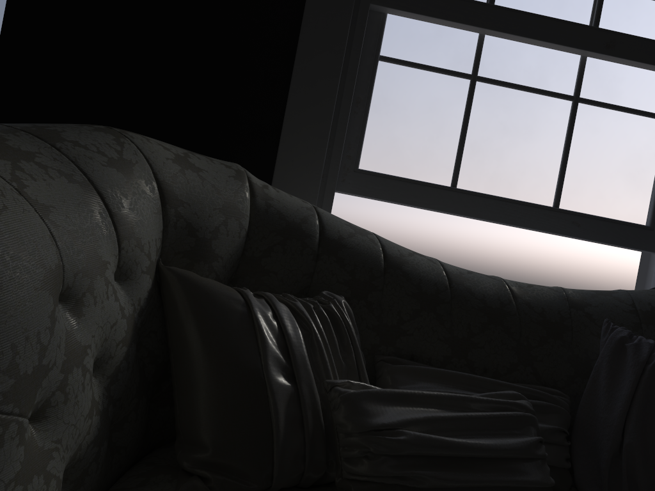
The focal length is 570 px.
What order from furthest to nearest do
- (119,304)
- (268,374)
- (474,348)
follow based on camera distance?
(474,348) → (268,374) → (119,304)

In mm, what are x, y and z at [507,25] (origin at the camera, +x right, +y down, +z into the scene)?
(696, -894, 2194)

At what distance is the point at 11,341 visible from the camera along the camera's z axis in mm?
677

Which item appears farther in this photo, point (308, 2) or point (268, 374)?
point (308, 2)

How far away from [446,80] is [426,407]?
151cm

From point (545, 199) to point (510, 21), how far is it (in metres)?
0.71

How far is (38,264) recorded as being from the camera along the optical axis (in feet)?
2.49

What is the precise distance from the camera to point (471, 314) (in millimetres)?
1618

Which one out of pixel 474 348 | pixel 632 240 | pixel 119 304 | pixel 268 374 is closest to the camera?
pixel 119 304

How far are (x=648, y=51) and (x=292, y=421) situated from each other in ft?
6.80

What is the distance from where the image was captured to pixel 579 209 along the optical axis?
230 centimetres

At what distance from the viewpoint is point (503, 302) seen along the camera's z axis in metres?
1.67

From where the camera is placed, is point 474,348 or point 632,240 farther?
point 632,240

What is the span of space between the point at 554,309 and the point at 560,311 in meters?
0.02

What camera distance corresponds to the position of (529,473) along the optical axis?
1154 millimetres

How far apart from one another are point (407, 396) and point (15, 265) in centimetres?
77

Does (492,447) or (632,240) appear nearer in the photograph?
(492,447)

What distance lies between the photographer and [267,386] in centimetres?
111

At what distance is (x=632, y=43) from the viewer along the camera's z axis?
223cm

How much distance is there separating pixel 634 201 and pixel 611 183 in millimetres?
120

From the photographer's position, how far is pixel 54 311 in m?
0.79

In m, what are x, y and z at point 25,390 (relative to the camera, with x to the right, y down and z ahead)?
(-0.37, 0.17, 0.70)

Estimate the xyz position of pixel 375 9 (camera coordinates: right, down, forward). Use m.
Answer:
(0.18, -0.96, 2.20)
